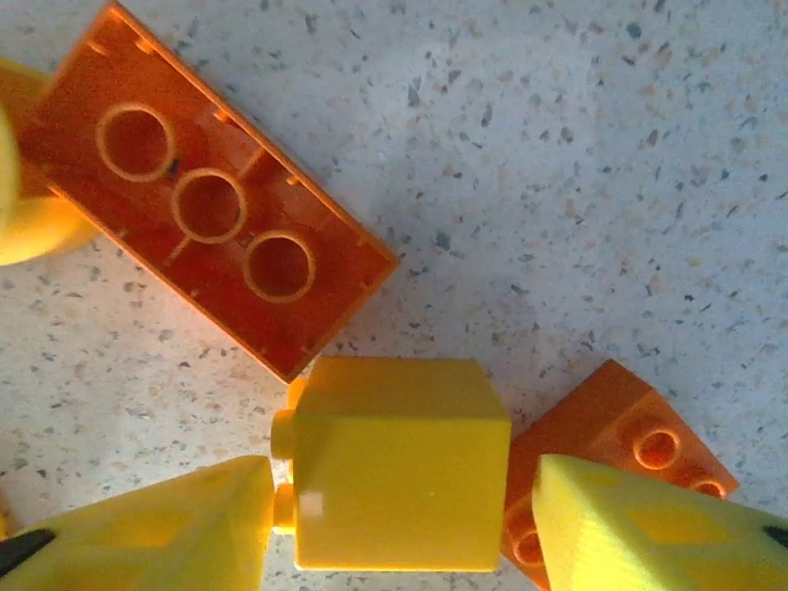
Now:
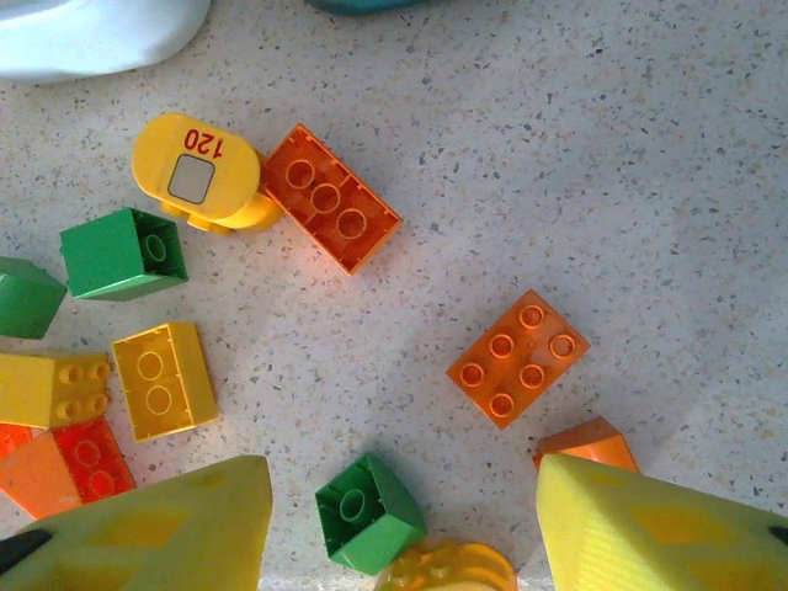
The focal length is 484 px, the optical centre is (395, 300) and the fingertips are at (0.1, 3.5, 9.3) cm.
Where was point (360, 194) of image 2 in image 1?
[293, 196]
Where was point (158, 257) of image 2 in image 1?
out of view
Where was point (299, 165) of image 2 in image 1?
[131, 120]
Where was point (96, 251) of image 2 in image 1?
out of view
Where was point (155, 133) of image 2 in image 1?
out of view
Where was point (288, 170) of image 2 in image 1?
[103, 132]
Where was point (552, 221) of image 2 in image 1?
[663, 229]
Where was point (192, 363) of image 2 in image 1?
out of view
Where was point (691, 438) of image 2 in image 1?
out of view
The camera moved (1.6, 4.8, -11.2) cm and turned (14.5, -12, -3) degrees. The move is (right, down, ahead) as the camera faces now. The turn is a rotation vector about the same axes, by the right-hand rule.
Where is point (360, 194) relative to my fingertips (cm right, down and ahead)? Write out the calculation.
Same point in image 1: (293, 196)
Lens distortion: small
With the camera's turn undone = (293, 196) rotated by (-14.5, 12, 3) degrees = (400, 319)
Shift in y = 319 - 194 = 125 px
Pixels from centre = 319 - 300 = 19 px
Depth = (focal length × move down - pixels from centre × move ahead) / shift = (484 × 4.8 - 19 × (-11.2)) / 125 = (2323.2 - (-212.8)) / 125 = 2536 / 125 = 20.3 cm
Right of the camera = (x - centre x) × depth / focal length = (360 - 395) × 20.3 / 484 = -1.5 cm
Down from the camera = (y - centre y) × depth / focal length = (194 - 300) × 20.3 / 484 = -4.4 cm
From the fingertips = (right, down, depth) - fingertips = (-1.5, -4.4, 20.3) - (0.1, 3.5, 9.3) = (-1.6, -7.9, 11.0) cm
Between the fingers? no
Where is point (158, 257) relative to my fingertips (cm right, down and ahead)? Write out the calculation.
Same point in image 1: out of view, so can't triangulate
Depth by eye ≈ 22.7 cm
Right of the camera = (x - centre x) × depth / focal length = (158 - 395) × 22.7 / 484 = -11.1 cm
Down from the camera = (y - centre y) × depth / focal length = (257 - 300) × 22.7 / 484 = -2.0 cm
From the fingertips = (right, down, depth) - fingertips = (-11.1, -2.0, 22.7) - (0.1, 3.5, 9.3) = (-11.2, -5.5, 13.4) cm
Between the fingers? no
